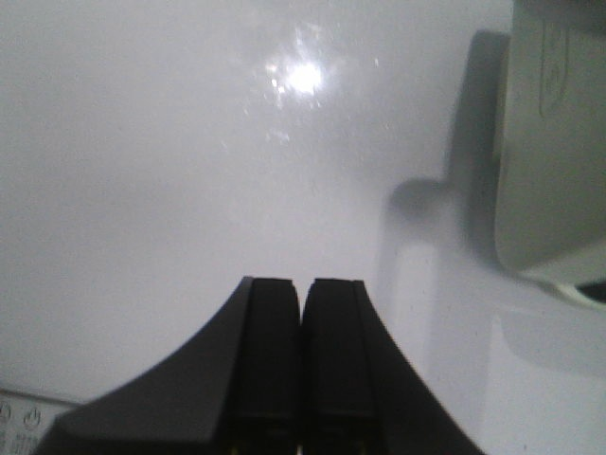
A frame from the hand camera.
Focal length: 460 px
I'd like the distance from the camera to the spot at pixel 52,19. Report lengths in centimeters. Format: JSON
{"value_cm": 36.4}
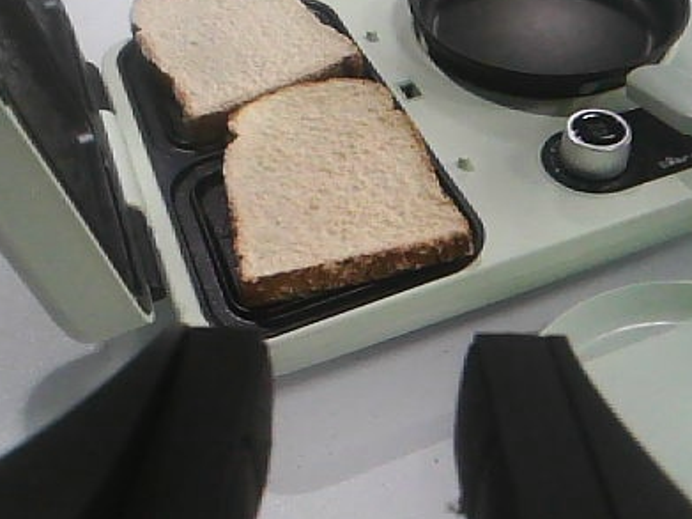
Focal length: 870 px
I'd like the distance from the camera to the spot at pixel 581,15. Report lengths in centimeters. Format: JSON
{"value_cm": 53.1}
